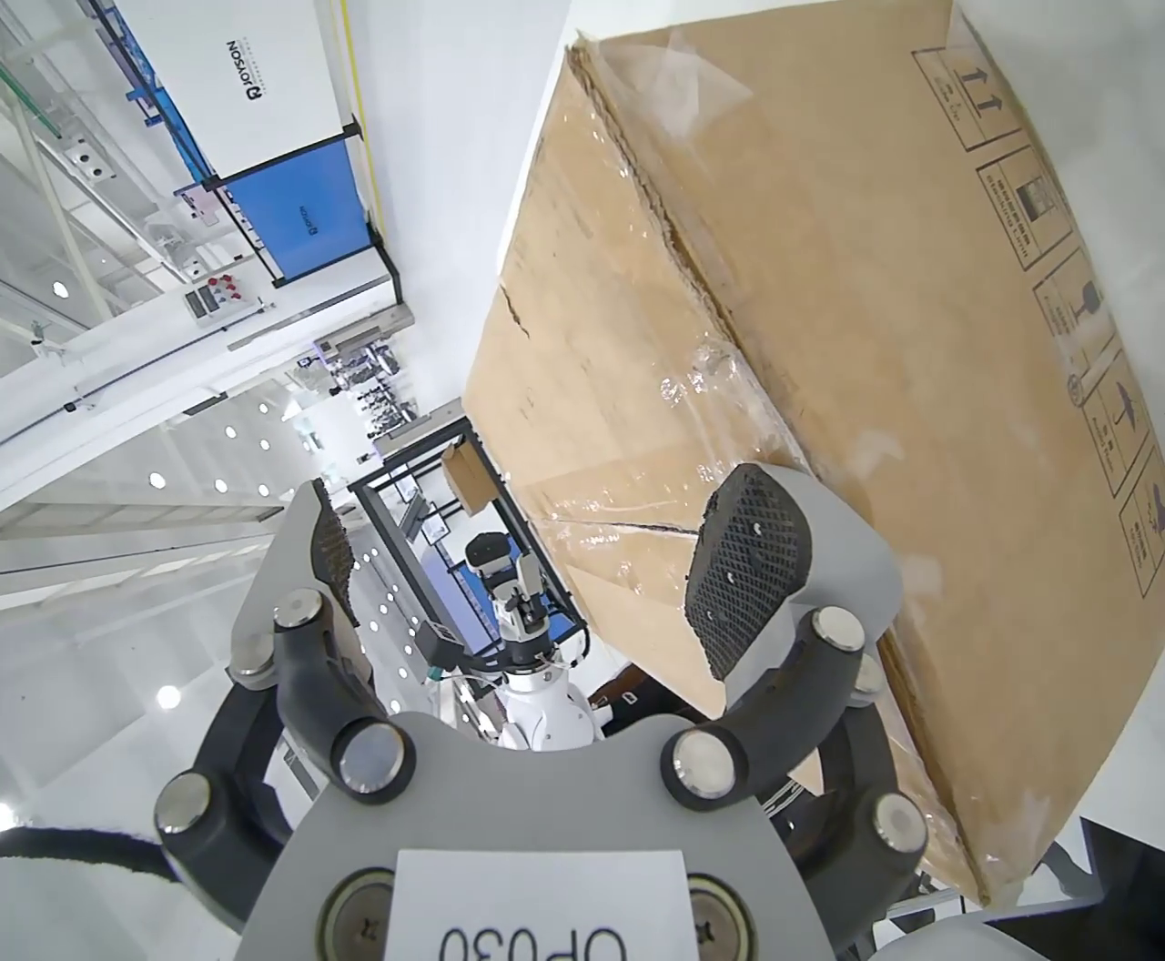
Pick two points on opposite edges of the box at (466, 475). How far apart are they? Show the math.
True span ≈ 21.4 cm
Endpoints: (450, 446), (484, 506)
Span in the image = √((484 - 450)² + (506 - 446)²) = 69 px
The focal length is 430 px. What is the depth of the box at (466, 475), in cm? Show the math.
Distance from the camera = focal length × true span / span in the image = 430 × 21.4 / 69 = 133.4 cm
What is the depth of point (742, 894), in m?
0.04
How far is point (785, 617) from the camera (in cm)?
7.4
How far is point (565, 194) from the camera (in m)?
0.11
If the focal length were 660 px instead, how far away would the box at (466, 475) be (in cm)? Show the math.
Distance from the camera = focal length × true span / span in the image = 660 × 21.4 / 69 = 204.7 cm
